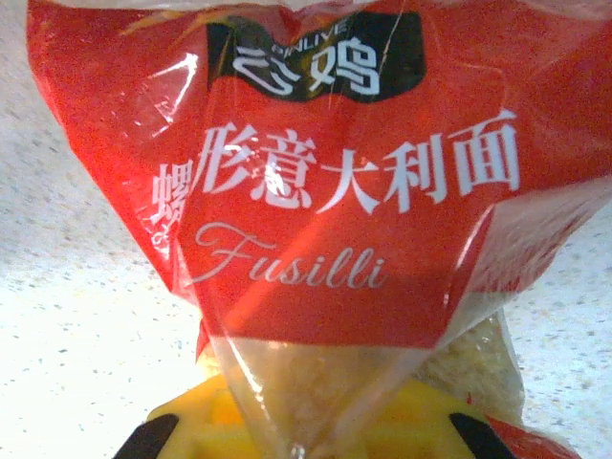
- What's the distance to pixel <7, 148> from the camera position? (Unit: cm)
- About 23.0 centimetres.
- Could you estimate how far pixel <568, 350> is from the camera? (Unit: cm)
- Approximately 19.5 centimetres.
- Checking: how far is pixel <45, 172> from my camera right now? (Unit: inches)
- 9.0 inches or so.
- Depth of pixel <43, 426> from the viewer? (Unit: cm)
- Looks like 24.1 centimetres.
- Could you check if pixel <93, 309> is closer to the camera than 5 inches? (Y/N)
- N
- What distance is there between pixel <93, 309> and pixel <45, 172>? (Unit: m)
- It's about 0.089 metres.
